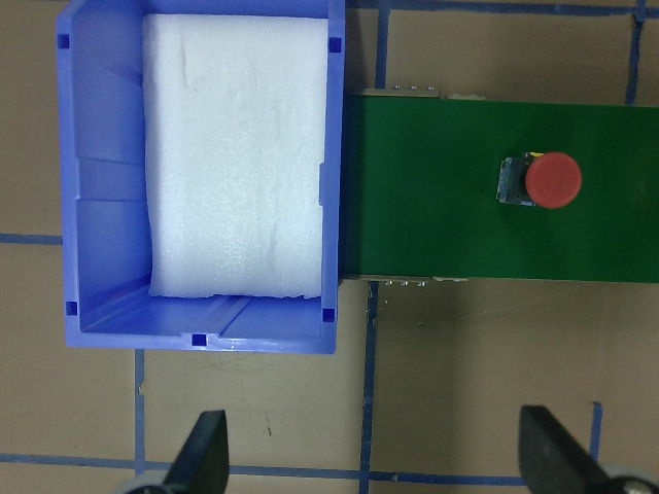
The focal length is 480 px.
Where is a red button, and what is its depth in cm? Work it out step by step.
Pixel: (554, 174)
Edges: (525, 180), (581, 180)
Span in the image = 581 - 525 = 56 px
Real span ≈ 3.7 cm
Depth = focal length * real span / span in the image = 480 * 3.7 / 56 = 31.7 cm
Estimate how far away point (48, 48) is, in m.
0.470
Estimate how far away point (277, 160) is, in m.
0.443
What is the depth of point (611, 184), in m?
0.406
